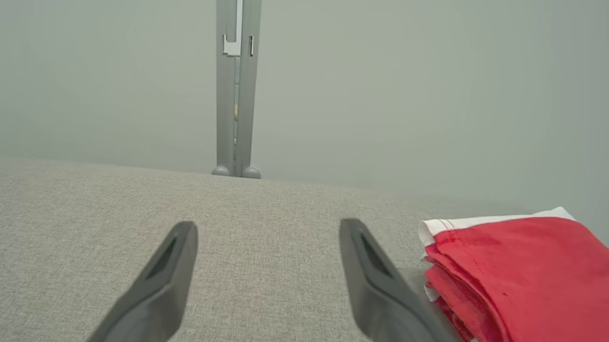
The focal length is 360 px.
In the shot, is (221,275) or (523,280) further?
(221,275)

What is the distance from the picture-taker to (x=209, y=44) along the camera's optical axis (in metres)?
0.675

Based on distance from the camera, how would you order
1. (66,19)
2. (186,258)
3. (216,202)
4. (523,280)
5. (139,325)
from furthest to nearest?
(66,19) → (216,202) → (523,280) → (186,258) → (139,325)

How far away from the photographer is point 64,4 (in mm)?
623

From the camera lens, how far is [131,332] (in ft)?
0.213

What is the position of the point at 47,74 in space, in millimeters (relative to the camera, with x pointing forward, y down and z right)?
(667, -196, -509)

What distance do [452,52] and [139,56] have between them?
22.91 inches

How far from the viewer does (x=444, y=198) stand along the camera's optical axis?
488mm

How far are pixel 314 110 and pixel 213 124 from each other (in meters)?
0.207

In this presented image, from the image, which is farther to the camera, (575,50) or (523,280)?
(575,50)

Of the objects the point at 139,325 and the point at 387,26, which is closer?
the point at 139,325

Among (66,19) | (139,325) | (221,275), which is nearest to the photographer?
(139,325)

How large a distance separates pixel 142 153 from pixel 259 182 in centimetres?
41.9

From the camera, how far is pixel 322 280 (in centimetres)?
29.1

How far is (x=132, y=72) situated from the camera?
0.683 m

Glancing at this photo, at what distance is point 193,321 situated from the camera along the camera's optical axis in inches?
9.15

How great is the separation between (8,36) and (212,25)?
0.398m

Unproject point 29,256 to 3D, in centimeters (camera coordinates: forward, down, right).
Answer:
(26.0, 6.8, -22.2)

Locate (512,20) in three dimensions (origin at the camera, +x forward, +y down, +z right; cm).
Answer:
(69.6, -26.1, 36.0)

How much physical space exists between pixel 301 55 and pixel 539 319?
593 millimetres

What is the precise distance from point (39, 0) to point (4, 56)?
0.459 ft

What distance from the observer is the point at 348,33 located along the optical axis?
0.689 meters

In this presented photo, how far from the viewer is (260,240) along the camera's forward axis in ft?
1.074
